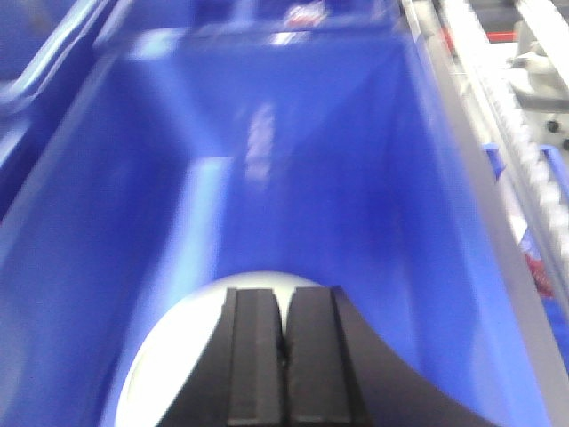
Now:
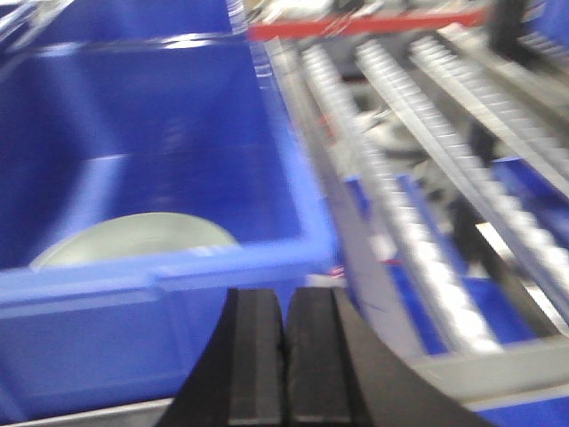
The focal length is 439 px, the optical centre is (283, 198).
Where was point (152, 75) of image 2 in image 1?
[267, 74]
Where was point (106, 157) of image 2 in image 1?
[207, 163]
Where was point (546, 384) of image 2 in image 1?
out of view
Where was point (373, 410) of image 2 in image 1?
on the gripper
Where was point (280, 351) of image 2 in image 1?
on the gripper
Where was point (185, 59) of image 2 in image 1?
[311, 55]
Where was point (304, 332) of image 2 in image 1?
on the gripper
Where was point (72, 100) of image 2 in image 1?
[170, 101]
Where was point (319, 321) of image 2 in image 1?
on the gripper
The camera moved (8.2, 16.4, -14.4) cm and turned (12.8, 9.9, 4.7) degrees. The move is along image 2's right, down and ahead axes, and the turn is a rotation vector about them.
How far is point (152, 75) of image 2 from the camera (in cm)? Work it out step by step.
In image 1: (267, 74)
Lens distortion: small
Corrected for the turn = (267, 74) rotated by (-12.8, -9.9, -4.7) degrees = (185, 179)
Shift in y = 179 - 75 = 104 px
Pixels from centre = 179 - 198 = -19 px
Depth = (focal length · move down - pixels from centre · move ahead) / shift = (439 · 16.4 - (-19) · (-14.4)) / 104 = (7199.6 - 273.6) / 104 = 6926 / 104 = 66.6 cm
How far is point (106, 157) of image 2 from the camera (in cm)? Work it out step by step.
In image 1: (207, 163)
Lens distortion: small
Corrected for the turn = (207, 163) rotated by (-12.8, -9.9, -4.7) degrees = (126, 272)
Shift in y = 272 - 157 = 115 px
Pixels from centre = 272 - 198 = 74 px
Depth = (focal length · move down - pixels from centre · move ahead) / shift = (439 · 16.4 - 74 · (-14.4)) / 115 = (7199.6 - (-1065.6)) / 115 = 8265.2 / 115 = 71.9 cm
